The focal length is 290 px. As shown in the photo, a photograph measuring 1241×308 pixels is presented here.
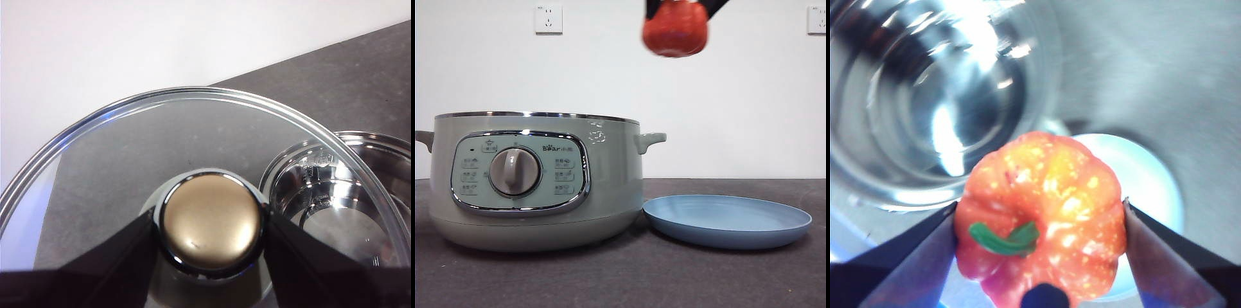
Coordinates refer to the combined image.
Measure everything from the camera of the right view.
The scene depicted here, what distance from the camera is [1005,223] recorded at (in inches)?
4.29

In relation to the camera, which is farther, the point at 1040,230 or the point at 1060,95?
the point at 1060,95

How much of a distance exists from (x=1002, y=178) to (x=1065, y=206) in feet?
0.09

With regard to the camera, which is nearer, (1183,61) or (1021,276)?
(1021,276)

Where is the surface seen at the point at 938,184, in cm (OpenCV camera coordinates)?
(-9.4, 2.9, 26.7)

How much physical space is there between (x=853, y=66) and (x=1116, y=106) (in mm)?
306

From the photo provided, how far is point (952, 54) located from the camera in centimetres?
36.2

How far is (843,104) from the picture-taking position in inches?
11.69

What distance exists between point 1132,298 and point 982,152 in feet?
0.87

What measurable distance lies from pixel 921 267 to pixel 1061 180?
0.06 meters

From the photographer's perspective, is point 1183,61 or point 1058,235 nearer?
point 1058,235

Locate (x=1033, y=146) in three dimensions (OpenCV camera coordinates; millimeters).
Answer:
(-3, -3, 120)

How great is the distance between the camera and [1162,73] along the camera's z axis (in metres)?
0.38

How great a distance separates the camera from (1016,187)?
0.362 ft

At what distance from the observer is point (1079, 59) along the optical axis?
0.39m

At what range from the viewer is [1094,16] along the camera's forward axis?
389 millimetres

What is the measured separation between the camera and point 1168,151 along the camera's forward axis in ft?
1.23
